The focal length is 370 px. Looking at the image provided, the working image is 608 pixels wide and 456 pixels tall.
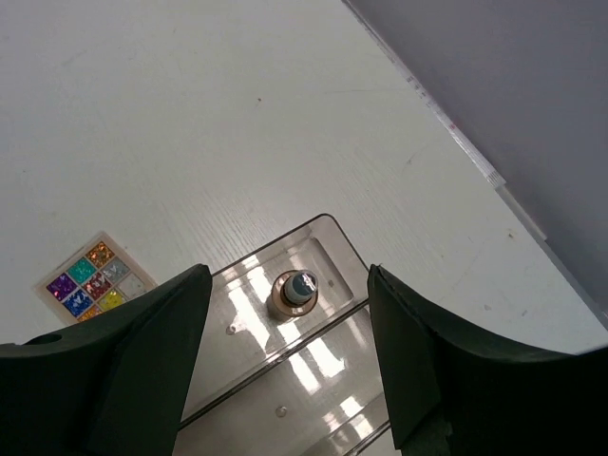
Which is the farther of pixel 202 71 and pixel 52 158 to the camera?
pixel 202 71

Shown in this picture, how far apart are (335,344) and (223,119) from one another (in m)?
0.249

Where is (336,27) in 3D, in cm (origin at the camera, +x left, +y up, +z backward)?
(-3.9, 24.8, -44.4)

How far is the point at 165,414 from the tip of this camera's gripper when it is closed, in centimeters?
6.6

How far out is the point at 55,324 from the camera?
30.2cm

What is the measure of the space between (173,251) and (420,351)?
0.289 m

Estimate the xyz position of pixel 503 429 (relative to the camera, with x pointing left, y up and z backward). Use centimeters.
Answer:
(-3.0, -3.0, -5.6)

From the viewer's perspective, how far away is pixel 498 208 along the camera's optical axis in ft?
1.323

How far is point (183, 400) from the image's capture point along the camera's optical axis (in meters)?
0.121

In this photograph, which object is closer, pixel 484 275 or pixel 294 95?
pixel 484 275

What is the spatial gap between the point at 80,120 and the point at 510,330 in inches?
18.46

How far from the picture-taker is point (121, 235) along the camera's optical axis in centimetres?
33.1

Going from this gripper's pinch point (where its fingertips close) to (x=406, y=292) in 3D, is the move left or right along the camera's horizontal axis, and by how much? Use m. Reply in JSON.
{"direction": "right", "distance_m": 0.037}

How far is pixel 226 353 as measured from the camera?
1.035ft

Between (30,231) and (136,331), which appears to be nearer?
(136,331)

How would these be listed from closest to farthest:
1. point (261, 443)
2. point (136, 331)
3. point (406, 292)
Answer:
point (136, 331)
point (406, 292)
point (261, 443)

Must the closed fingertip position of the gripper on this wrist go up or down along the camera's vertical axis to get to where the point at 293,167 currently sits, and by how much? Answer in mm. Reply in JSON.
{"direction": "up", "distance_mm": 83}

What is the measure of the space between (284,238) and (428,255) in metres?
0.146

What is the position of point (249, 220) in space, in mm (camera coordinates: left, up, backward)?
(52, 12, -355)

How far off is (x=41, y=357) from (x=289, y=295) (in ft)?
0.685

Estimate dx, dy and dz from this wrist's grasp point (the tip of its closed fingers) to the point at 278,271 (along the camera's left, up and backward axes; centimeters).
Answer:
(1.7, -1.8, -19.5)

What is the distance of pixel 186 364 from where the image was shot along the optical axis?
0.123 meters

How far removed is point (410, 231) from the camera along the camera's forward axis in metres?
0.379

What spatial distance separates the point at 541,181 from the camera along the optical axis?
0.388 metres

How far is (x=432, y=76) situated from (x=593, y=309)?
1.015 feet

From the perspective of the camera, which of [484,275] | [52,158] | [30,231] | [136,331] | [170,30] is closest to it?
[136,331]

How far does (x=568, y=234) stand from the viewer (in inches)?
15.52
